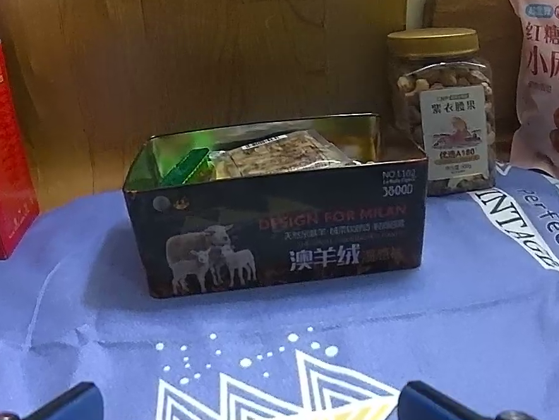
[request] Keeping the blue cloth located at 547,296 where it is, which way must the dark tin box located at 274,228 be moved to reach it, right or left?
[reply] right
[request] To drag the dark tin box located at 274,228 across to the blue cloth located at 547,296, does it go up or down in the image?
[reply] down
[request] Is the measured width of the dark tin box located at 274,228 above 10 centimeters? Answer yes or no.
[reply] yes
